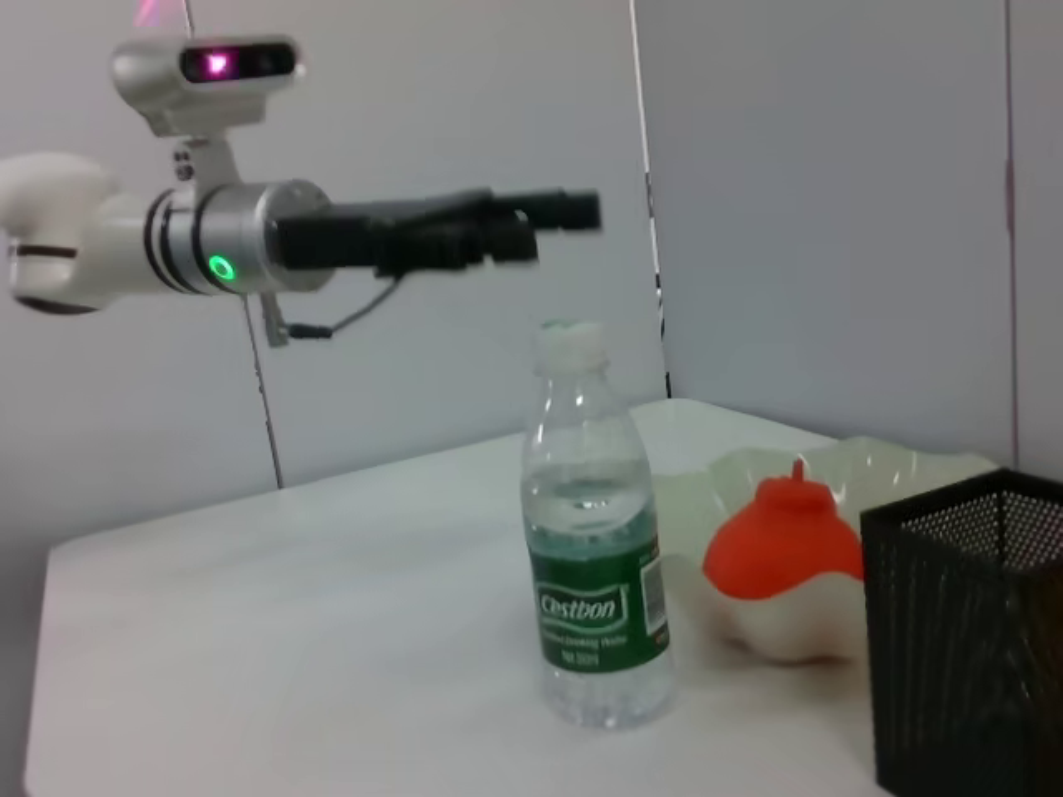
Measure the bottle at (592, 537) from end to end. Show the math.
Actual size ≈ 17.9 cm
Opposite edges: (566, 322), (615, 726)
Size in the image = √((615 - 566)² + (726 - 322)²) = 407 px
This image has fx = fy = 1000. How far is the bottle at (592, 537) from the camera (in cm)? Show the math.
Distance = focal length × actual size / size in the image = 1000 × 17.9 / 407 = 44.0 cm
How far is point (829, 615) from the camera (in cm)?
44.3
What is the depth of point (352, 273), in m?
0.906
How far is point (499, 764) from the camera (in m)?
0.434
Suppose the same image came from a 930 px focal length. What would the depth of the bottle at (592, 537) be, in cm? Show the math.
Distance = focal length × actual size / size in the image = 930 × 17.9 / 407 = 40.9 cm
